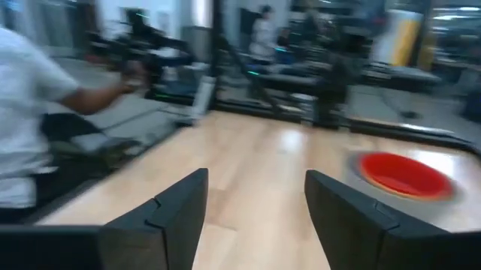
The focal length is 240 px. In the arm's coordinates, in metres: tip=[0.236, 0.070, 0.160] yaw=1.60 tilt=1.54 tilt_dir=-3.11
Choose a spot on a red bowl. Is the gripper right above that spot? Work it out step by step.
Red bowl: pixel (394, 172)
Going straight down, the gripper lands: below the picture
Offset right in the picture ≈ 0.270 m
Offset up in the picture ≈ 0.269 m
Picture right, in the arm's axes = (cos(yaw), sin(yaw)) = (cos(1.60), sin(1.60)) = (-0.029, 1.000)
Picture up, in the arm's axes = (-sin(yaw), cos(yaw)) = (-1.000, -0.029)
Move = offset right * picture right + offset up * picture up = 0.270 * (-0.029, 1.000) + 0.269 * (-1.000, -0.029) = (-0.277, 0.262) m
Target = tip + move = (0.236, 0.070) + (-0.277, 0.262) = (-0.041, 0.332) m
Distance to move = sqrt((-0.277)^2 + 0.262^2) = 0.381 m
Lined up (within 0.02 m)? 0.381 >= 0.02, so no
